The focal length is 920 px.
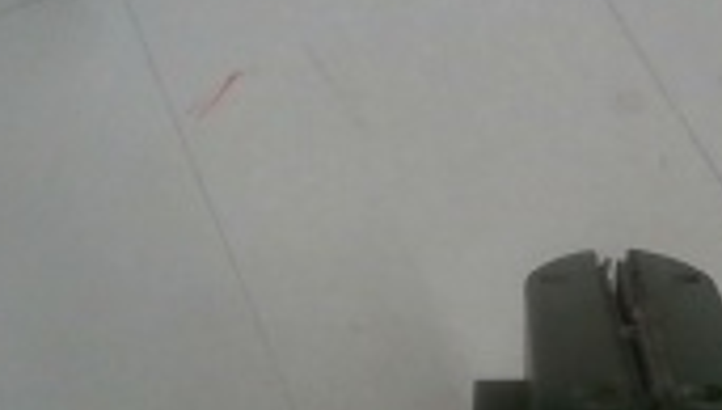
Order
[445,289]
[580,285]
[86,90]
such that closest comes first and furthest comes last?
[580,285] < [445,289] < [86,90]

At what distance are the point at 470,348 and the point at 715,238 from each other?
0.169 ft

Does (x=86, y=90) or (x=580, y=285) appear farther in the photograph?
(x=86, y=90)

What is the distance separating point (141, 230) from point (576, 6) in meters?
0.10

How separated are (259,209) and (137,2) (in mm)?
57

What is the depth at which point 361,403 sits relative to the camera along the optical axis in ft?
0.54

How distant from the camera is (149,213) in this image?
18.9 cm

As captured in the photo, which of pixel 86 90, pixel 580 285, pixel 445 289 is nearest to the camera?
pixel 580 285

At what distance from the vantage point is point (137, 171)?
0.19 metres

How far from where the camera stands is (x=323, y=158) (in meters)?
0.19

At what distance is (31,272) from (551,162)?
0.333ft

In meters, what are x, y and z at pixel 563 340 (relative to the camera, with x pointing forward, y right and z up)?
(0.089, 0.020, -0.013)

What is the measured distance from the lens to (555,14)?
19.4 cm

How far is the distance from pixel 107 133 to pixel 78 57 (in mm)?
20

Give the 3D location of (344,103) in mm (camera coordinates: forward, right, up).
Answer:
(193, -2, 20)

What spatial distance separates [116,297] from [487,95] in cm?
8.2

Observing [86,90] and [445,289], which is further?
[86,90]

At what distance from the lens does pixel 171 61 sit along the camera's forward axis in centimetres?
20.4

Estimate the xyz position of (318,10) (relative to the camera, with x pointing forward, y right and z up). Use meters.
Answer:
(0.204, -0.008, 0.041)

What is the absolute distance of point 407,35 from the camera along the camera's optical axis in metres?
0.20

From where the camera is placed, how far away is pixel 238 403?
17.0 cm

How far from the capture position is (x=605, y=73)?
186 millimetres
